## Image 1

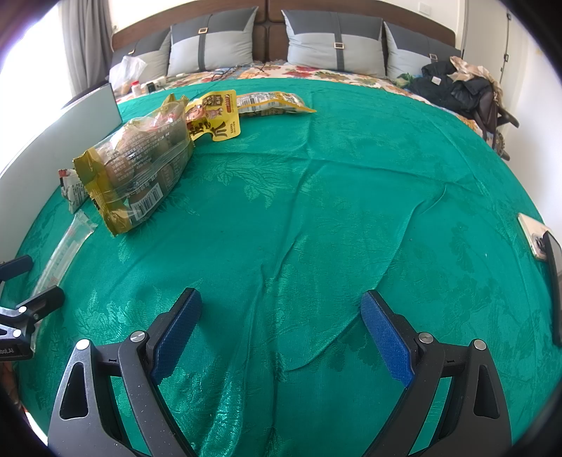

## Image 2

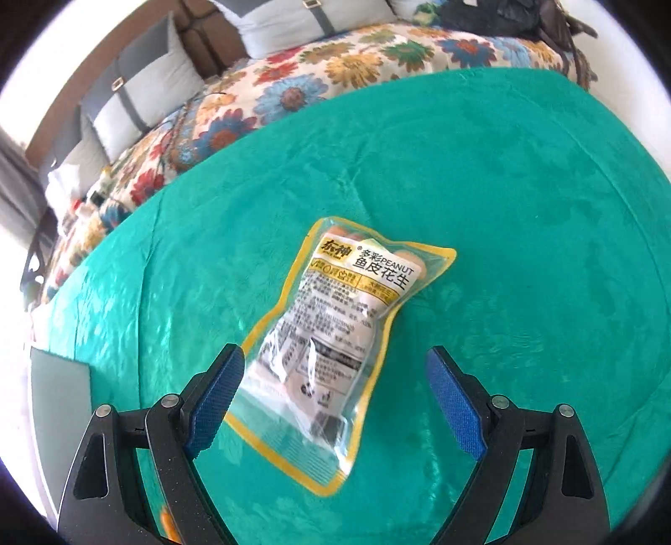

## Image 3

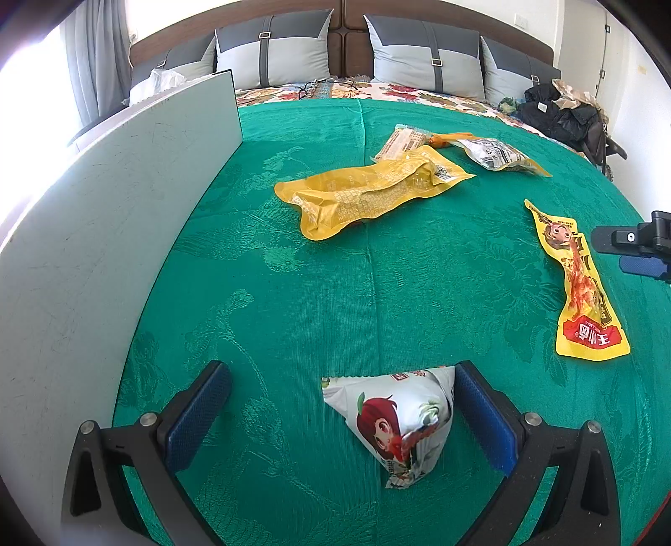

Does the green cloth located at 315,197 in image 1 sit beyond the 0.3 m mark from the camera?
no
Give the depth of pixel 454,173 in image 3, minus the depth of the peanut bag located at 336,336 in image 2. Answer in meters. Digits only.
0.065
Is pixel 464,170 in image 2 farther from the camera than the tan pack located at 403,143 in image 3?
no
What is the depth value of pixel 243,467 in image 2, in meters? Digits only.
0.124
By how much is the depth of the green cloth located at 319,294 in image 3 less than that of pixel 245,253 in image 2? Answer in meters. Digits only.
0.051
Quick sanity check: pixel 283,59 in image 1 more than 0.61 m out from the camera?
yes
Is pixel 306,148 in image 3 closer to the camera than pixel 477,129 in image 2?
no
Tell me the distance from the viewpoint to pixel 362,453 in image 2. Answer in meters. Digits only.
0.113
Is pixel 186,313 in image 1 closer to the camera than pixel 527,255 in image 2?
yes
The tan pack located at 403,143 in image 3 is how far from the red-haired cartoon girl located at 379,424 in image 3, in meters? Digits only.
0.245
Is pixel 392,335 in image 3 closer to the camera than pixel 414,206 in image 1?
yes
